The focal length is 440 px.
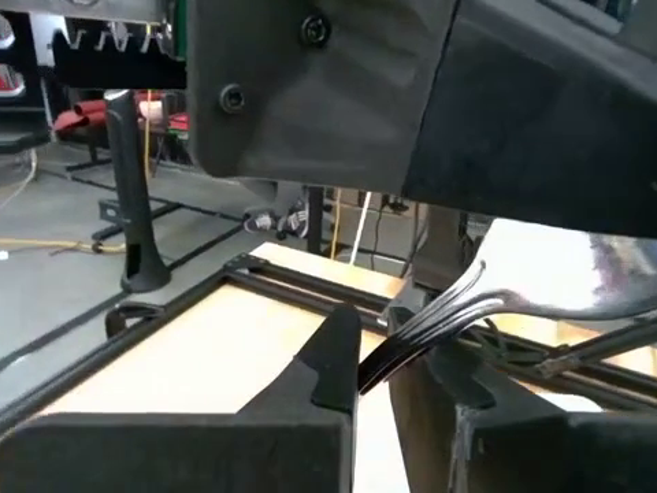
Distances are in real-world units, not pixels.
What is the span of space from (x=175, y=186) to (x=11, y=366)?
230.2cm

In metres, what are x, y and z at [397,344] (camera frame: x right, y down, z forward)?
(0.014, 0.020, 0.093)

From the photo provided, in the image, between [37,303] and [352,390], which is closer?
[352,390]

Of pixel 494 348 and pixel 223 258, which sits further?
pixel 223 258

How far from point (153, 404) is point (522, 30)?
1.830 ft

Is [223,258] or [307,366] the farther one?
[223,258]

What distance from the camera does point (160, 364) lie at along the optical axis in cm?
58.1

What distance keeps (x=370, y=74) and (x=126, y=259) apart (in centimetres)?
255.1

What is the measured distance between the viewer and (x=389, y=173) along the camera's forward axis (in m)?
0.072

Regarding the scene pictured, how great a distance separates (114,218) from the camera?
3.157 meters

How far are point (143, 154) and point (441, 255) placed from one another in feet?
6.395

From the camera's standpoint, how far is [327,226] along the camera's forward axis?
104.97 inches

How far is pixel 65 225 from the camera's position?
3.076m

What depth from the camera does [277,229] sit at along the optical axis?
3.103m

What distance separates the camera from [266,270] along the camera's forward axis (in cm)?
80.1

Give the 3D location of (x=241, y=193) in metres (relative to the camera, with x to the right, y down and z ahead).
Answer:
(-0.746, -0.452, 3.805)

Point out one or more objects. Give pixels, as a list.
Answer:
- silver fork (486,300)

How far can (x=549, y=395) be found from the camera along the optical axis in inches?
21.74
